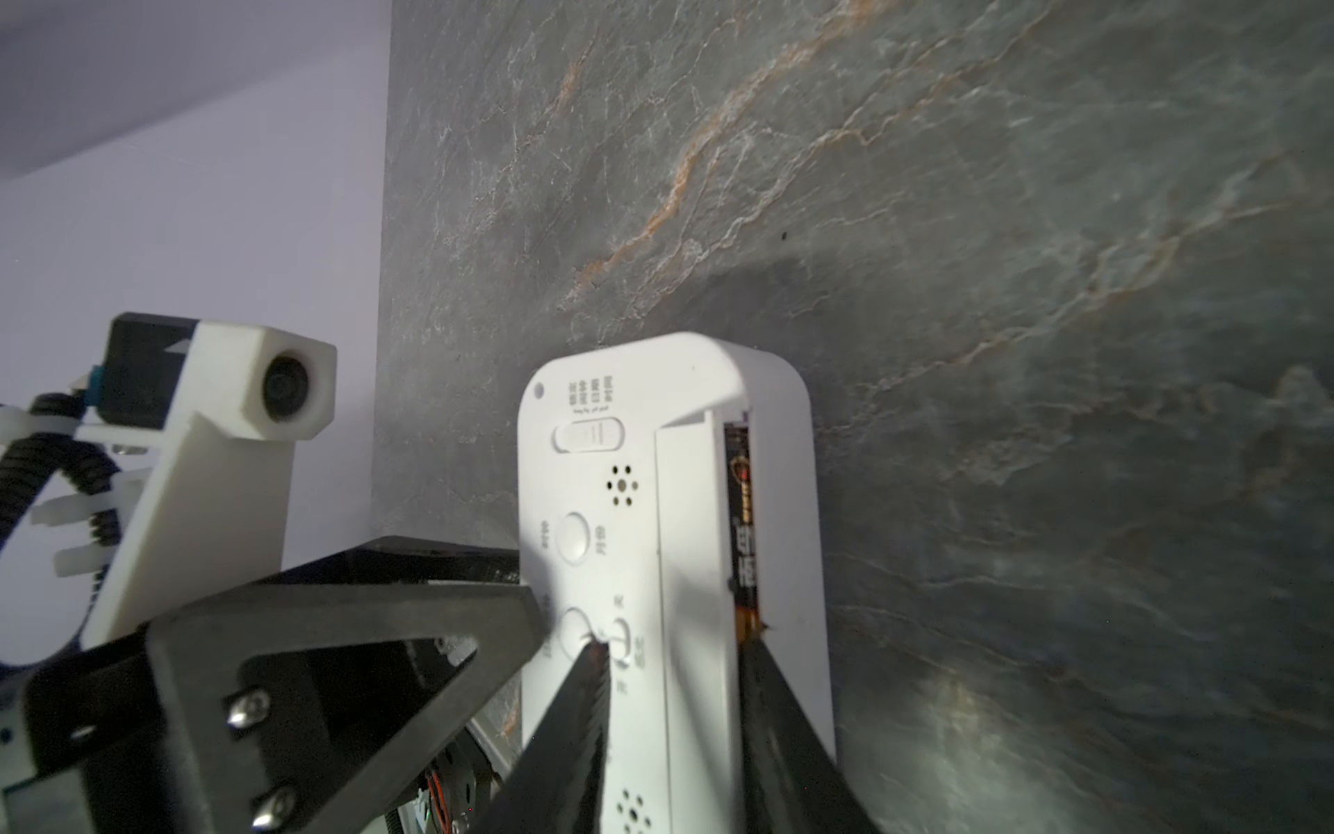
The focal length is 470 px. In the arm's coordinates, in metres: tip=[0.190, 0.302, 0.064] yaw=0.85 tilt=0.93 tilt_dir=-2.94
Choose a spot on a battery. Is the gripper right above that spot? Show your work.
Battery: at (743, 520)
Spot straight below the gripper: (691, 664)
Offset right in the image ≈ 0.006 m
Offset up in the image ≈ 0.028 m
Image right, in the arm's axes = (cos(yaw), sin(yaw)) = (cos(0.85), sin(0.85)) = (0.660, 0.751)
Image up, in the arm's axes = (-sin(yaw), cos(yaw)) = (-0.751, 0.660)
Move = offset right · image right + offset up · image up = 0.006 · (0.660, 0.751) + 0.028 · (-0.751, 0.660) = (-0.017, 0.023) m
New position = tip + move = (0.190, 0.302) + (-0.017, 0.023) = (0.173, 0.325) m
Length of the move = √((-0.017)² + 0.023²) = 0.029 m
Lined up (within 0.02 m)? 0.029 ≥ 0.02, so no
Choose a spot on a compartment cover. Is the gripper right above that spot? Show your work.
Compartment cover: at (689, 542)
Spot straight below the gripper: (691, 664)
Offset right in the image ≈ -0.002 m
Offset up in the image ≈ 0.024 m
Image right, in the arm's axes = (cos(yaw), sin(yaw)) = (cos(0.85), sin(0.85)) = (0.660, 0.751)
Image up, in the arm's axes = (-sin(yaw), cos(yaw)) = (-0.751, 0.660)
Move = offset right · image right + offset up · image up = -0.002 · (0.660, 0.751) + 0.024 · (-0.751, 0.660) = (-0.019, 0.014) m
New position = tip + move = (0.190, 0.302) + (-0.019, 0.014) = (0.171, 0.316) m
Length of the move = √((-0.019)² + 0.014²) = 0.024 m
Lined up (within 0.02 m)? 0.024 ≥ 0.02, so no
